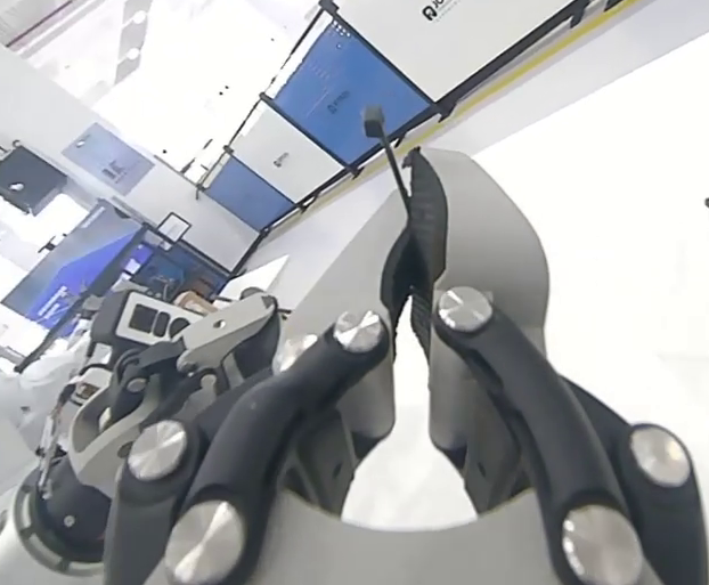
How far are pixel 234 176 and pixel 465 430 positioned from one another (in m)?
5.319

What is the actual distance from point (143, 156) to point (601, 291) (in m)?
6.302

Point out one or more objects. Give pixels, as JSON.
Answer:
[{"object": "black zip tie", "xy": [382, 139]}]

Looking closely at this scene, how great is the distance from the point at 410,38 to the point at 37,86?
15.491ft

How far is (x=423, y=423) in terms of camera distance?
44.0 cm

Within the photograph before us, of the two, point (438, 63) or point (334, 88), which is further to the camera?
point (334, 88)

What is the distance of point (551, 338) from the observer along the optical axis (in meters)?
0.366

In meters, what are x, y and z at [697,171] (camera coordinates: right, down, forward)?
(0.245, -0.084, 0.322)

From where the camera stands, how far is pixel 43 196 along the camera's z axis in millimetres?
5869

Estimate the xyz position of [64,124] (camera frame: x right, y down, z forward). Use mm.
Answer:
(-3073, -1875, 5752)

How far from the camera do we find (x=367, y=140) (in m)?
3.727

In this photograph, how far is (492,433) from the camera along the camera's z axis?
8.7 cm

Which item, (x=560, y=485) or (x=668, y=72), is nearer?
(x=560, y=485)

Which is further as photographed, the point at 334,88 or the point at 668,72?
the point at 334,88

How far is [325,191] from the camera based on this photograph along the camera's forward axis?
15.197ft

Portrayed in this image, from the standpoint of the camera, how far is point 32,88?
5.636 meters

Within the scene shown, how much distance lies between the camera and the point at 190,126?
6.932 meters

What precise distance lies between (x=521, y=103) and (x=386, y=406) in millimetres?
2526
